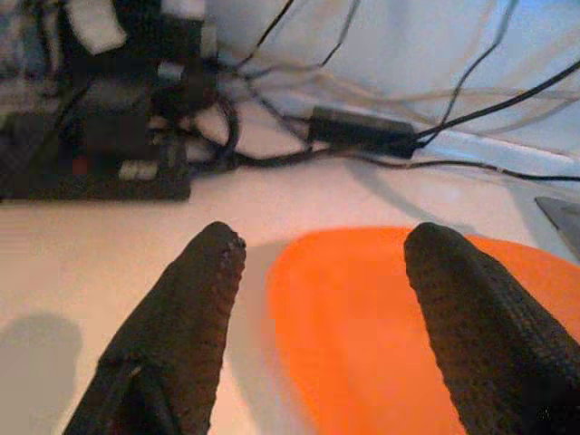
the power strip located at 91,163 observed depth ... 25.9 cm
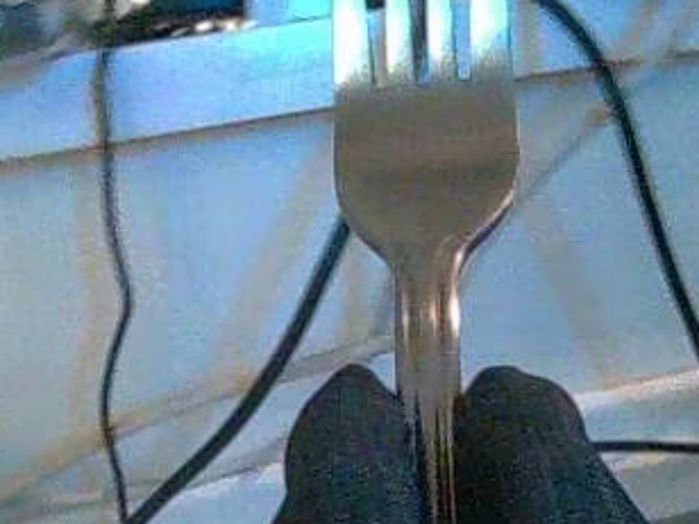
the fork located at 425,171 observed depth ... 11.5 cm
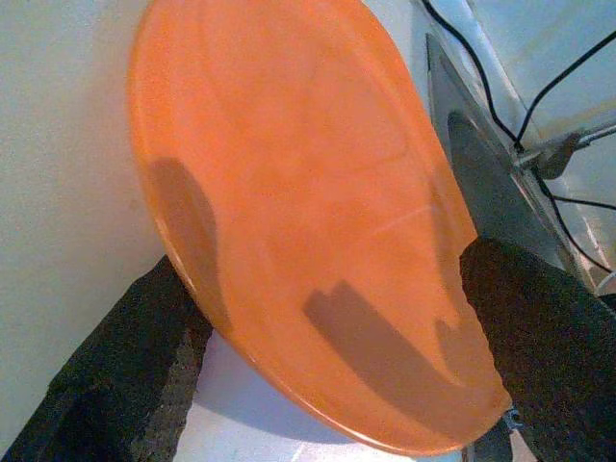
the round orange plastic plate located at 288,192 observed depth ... 12.8 cm
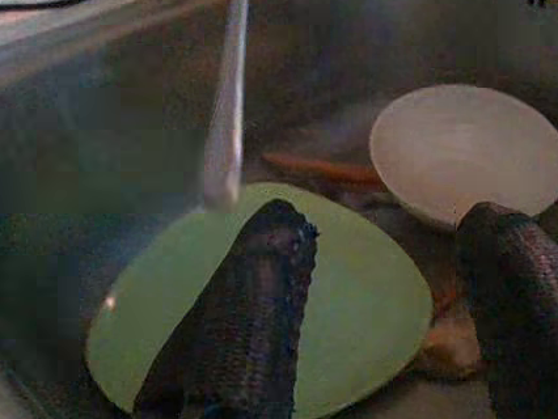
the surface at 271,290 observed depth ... 7.3 cm
